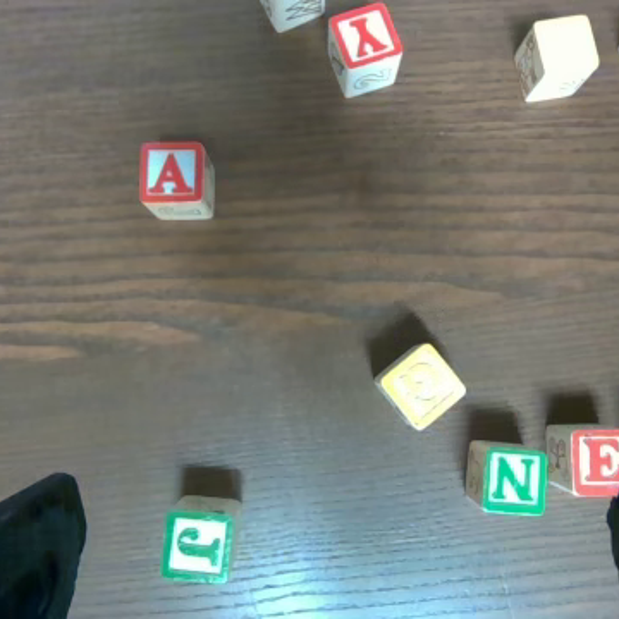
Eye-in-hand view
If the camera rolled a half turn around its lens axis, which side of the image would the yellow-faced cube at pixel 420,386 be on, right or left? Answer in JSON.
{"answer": "left"}
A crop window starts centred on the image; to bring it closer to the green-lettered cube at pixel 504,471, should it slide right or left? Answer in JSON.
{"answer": "right"}
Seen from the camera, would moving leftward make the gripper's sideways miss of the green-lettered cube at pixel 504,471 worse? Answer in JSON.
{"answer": "yes"}
